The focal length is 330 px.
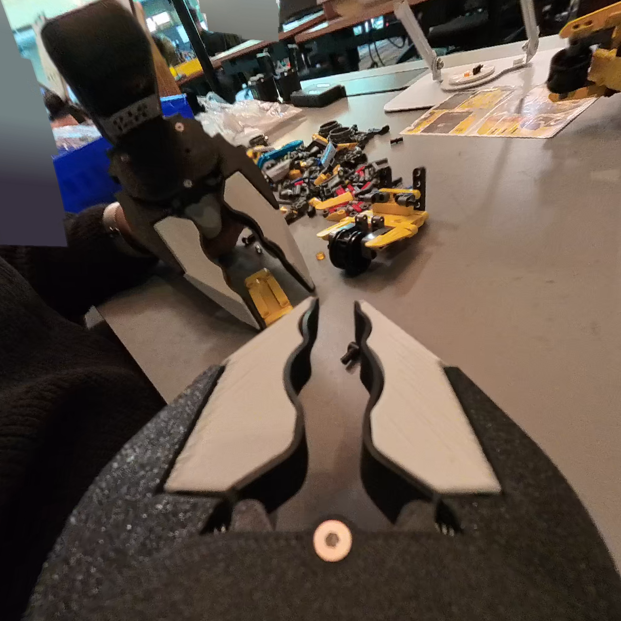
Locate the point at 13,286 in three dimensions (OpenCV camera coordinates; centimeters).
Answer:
(-20.7, -1.5, 25.3)

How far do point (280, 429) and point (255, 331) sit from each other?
177mm

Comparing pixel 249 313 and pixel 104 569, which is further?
pixel 249 313

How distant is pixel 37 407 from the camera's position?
0.18m

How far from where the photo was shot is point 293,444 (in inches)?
2.78

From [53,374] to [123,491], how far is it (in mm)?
194

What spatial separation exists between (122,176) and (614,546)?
323 millimetres

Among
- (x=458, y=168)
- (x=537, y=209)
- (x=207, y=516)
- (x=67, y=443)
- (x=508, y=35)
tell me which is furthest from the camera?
(x=508, y=35)

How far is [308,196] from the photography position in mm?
381

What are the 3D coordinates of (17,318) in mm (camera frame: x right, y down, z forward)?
(-191, 7, 235)

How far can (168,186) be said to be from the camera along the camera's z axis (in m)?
0.25

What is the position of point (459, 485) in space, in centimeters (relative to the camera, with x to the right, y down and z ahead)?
(3.0, 3.5, 5.9)

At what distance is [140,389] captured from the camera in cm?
24.7

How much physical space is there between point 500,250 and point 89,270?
369mm

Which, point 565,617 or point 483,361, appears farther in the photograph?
point 483,361

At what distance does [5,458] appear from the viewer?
6.13 inches

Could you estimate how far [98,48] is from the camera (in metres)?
0.17

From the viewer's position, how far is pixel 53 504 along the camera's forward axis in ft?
0.53

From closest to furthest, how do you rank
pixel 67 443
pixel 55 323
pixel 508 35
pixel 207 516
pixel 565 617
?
1. pixel 565 617
2. pixel 207 516
3. pixel 67 443
4. pixel 55 323
5. pixel 508 35

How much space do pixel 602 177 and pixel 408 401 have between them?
0.28 meters

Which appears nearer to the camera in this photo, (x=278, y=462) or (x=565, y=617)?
(x=565, y=617)

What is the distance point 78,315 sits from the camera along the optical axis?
371 millimetres

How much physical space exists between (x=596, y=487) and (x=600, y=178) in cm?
23.4
